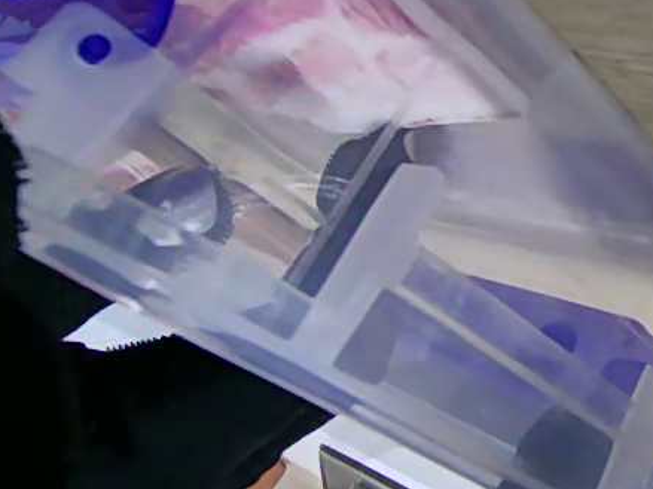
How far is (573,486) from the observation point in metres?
0.13

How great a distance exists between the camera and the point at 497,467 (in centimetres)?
12.2

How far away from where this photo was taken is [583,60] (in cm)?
13.6

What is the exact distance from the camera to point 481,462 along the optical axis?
121 millimetres

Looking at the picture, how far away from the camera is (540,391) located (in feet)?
0.41

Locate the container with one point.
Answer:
[438,150]

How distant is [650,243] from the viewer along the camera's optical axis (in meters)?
0.15

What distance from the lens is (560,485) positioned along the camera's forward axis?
0.414ft

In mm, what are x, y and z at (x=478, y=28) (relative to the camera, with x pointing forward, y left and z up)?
(126, -23, 34)

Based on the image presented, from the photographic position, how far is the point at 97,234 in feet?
0.33
